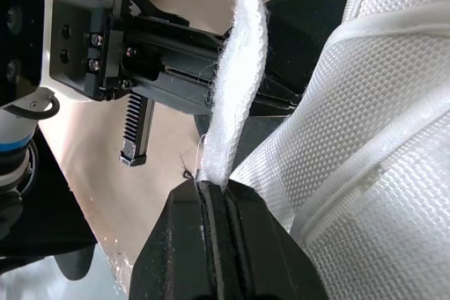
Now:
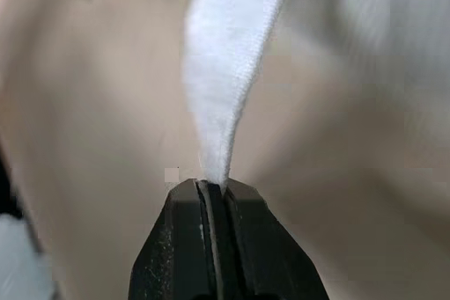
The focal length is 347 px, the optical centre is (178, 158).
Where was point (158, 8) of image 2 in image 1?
[187, 135]
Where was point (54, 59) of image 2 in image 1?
[119, 163]
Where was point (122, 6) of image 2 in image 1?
[161, 128]
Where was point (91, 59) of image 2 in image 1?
[146, 169]
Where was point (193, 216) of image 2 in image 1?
on the gripper
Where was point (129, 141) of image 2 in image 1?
hidden
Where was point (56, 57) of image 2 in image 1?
[120, 162]
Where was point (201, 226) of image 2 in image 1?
on the gripper
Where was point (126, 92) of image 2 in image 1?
hidden
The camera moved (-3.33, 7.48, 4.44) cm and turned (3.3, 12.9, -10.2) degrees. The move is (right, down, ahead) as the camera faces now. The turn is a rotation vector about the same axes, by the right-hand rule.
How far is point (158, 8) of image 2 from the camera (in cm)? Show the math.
Same point in image 1: (187, 135)
Lens distortion: small
With the camera's turn undone = (187, 135) rotated by (-3.3, -12.9, 10.2) degrees = (111, 150)
Shift in y = 150 − 8 = 142 px
Pixels from centre = 150 − 158 = -8 px
Depth = (focal length × move down − pixels from centre × move ahead) / shift = (347 × 7.48 − (-8) × 4.44) / 142 = (2595.56 − (-35.52)) / 142 = 2631.08 / 142 = 18.5 cm
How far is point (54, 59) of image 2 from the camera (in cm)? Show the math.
Same point in image 1: (119, 163)
Lens distortion: small
With the camera's turn undone = (119, 163) rotated by (-3.3, -12.9, 10.2) degrees = (32, 165)
Shift in y = 165 − 59 = 106 px
Pixels from centre = 165 − 158 = 7 px
Depth = (focal length × move down − pixels from centre × move ahead) / shift = (347 × 7.48 − 7 × 4.44) / 106 = (2595.56 − 31.08) / 106 = 2564.48 / 106 = 24.2 cm
